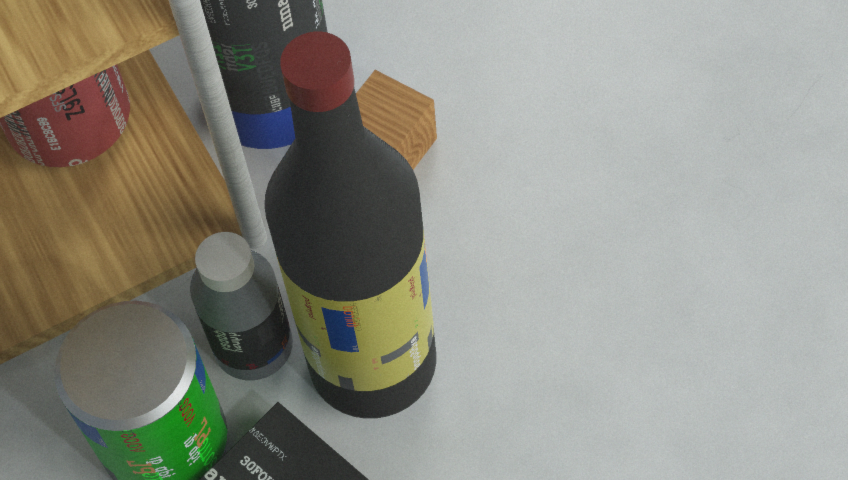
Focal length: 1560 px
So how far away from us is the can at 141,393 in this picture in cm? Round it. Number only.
80

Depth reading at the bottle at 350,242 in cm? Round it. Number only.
73

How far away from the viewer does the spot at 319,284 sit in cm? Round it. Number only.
76

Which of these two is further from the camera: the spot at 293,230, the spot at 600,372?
spot at 600,372

